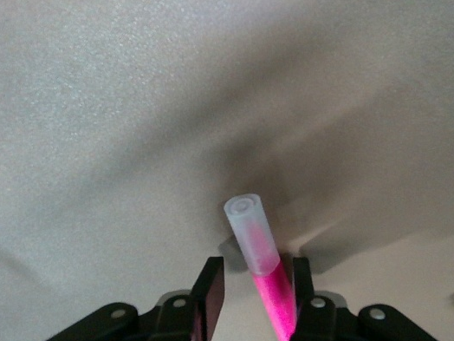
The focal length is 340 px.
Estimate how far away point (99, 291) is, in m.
0.181
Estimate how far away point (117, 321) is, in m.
0.106
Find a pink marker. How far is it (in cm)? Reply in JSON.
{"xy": [243, 209], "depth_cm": 14.0}
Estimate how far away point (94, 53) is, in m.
0.116
